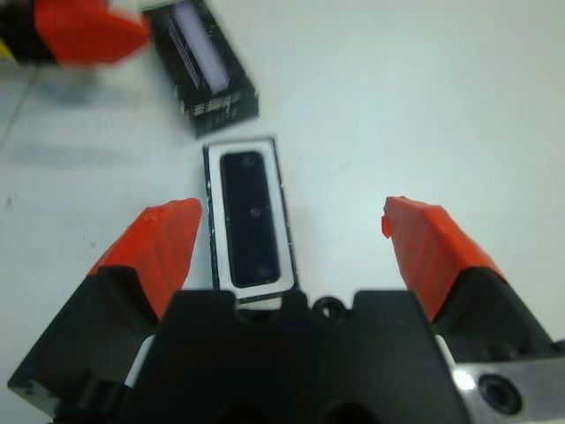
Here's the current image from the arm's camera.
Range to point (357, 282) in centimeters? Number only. 19.2
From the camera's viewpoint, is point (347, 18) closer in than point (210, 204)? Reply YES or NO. NO.
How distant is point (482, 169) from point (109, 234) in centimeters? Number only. 30.8
